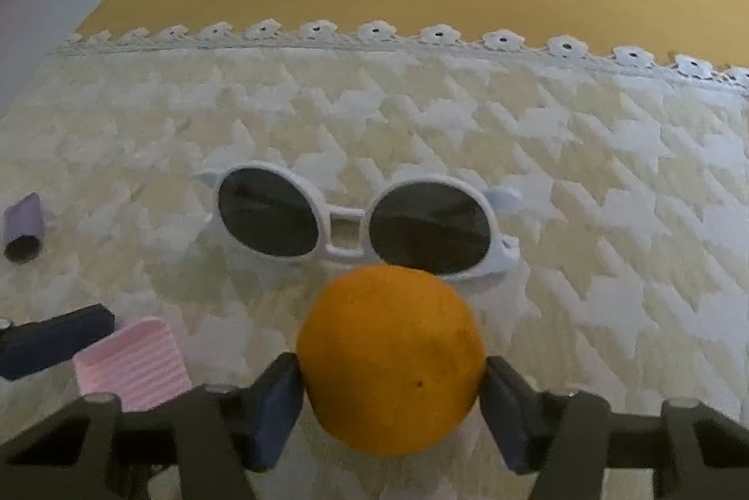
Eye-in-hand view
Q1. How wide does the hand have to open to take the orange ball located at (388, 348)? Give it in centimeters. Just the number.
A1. 4.3

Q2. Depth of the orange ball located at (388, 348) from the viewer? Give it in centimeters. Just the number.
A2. 12.0

